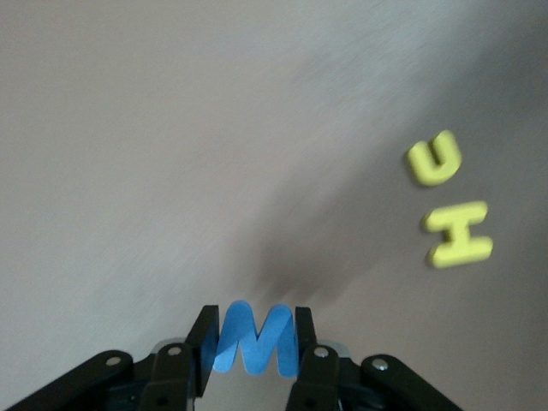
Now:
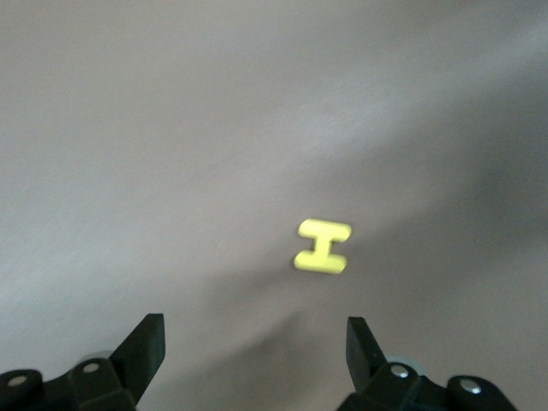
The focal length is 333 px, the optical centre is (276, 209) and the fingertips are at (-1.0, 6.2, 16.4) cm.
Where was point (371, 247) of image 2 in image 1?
[514, 215]
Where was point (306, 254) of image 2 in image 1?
[444, 249]
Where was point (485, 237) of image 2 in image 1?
out of view
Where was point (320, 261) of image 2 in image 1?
[462, 251]
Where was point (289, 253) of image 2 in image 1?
[423, 253]
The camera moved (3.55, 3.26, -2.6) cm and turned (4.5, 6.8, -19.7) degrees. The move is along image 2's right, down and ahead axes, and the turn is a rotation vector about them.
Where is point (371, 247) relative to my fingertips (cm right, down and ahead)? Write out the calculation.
Same point in image 1: (514, 215)
Lens distortion: small
Without the rotation = (514, 215) rotated by (-4.5, -6.8, 19.7) degrees = (443, 308)
Parallax in x = 443 - 371 = 72 px
Pixels from centre = 443 - 276 = 167 px
Depth = (focal length × move right - pixels from centre × move ahead) / parallax = (333 × 3.55 - 167 × (-2.6)) / 72 = (1182.15 - (-434.2)) / 72 = 1616.35 / 72 = 22.4 cm
Right of the camera = (x - centre x) × depth / focal length = (371 - 276) × 22.4 / 333 = 6.4 cm
Down from the camera = (y - centre y) × depth / focal length = (247 - 209) × 22.4 / 333 = 2.6 cm
From the fingertips = (right, down, depth) - fingertips = (6.4, 2.6, 22.4) - (-1.0, 6.2, 16.4) = (7.4, -3.6, 6.0) cm
Between the fingers? no
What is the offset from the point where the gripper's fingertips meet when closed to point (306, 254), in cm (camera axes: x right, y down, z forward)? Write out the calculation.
Same point in image 1: (444, 249)
Lens distortion: small
Without the rotation = (444, 249) rotated by (-4.5, -6.8, 19.7) degrees = (374, 319)
Parallax in x = 374 - 306 = 68 px
Pixels from centre = 374 - 276 = 98 px
Depth = (focal length × move right - pixels from centre × move ahead) / parallax = (333 × 3.55 - 98 × (-2.6)) / 68 = (1182.15 - (-254.8)) / 68 = 1436.95 / 68 = 21.1 cm
Right of the camera = (x - centre x) × depth / focal length = (306 - 276) × 21.1 / 333 = 1.9 cm
Down from the camera = (y - centre y) × depth / focal length = (254 - 209) × 21.1 / 333 = 2.9 cm
From the fingertips = (right, down, depth) - fingertips = (1.9, 2.9, 21.1) - (-1.0, 6.2, 16.4) = (2.9, -3.3, 4.7) cm
Between the fingers? no
